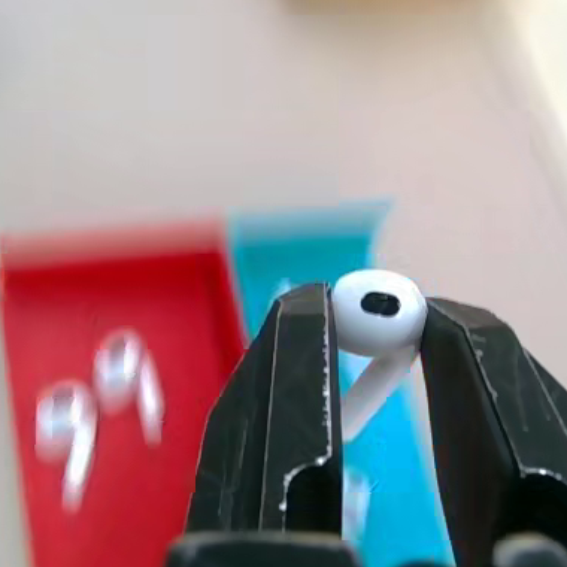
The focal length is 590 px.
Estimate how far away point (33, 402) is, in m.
0.204
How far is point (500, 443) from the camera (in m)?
0.064
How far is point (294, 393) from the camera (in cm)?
6.7
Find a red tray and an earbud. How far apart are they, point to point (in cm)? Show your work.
Red tray: at (161, 284), depth ~ 23.7 cm
Earbud: at (64, 405), depth ~ 20.8 cm
Offset in the image plane ~ 5.0 cm
Depth offset = 23.7 - 20.8 = 2.9 cm
Distance = sqrt(offset in the image plane**2 + depth offset**2) = sqrt(5.0**2 + 2.9**2) = 5.8 cm
